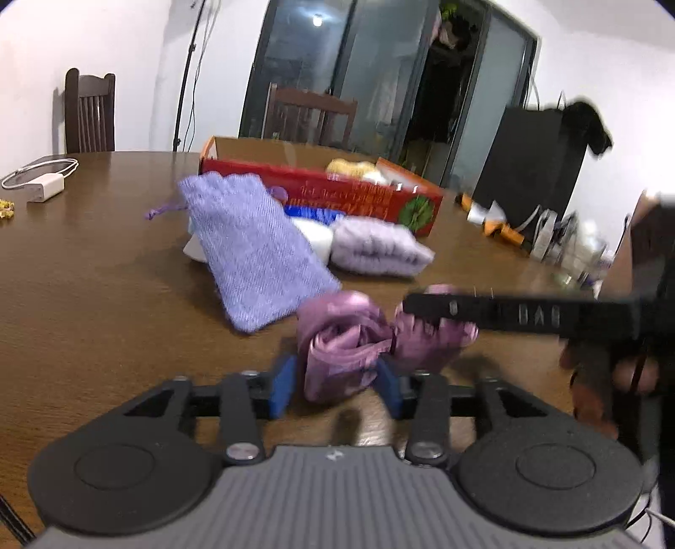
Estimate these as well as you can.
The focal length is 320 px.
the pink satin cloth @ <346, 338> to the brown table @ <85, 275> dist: 21.9 cm
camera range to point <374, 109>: 207.3 cm
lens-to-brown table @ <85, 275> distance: 19.9 cm
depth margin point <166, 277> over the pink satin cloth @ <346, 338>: 7.2 cm
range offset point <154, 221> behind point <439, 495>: 25.8 cm
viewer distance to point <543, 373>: 22.7 cm
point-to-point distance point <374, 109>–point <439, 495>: 243.2 cm
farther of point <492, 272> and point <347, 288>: point <492, 272>
